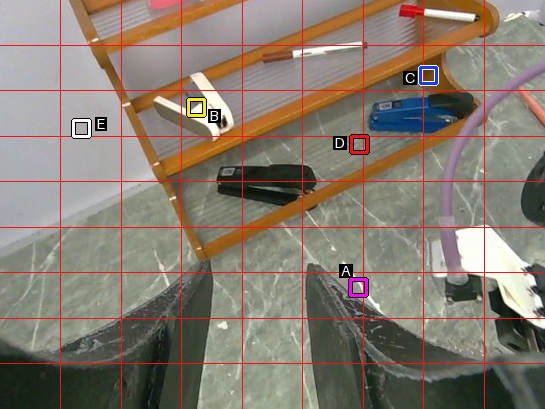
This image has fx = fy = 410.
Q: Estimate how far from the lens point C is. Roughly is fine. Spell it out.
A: Twenty-eight inches
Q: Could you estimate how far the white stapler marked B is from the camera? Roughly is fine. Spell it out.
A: Nineteen inches
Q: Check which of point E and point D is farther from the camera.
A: Point D
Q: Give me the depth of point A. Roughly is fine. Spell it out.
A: Twenty-one inches
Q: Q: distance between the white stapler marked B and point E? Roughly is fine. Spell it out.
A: Seven inches
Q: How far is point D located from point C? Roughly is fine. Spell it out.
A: Seven inches
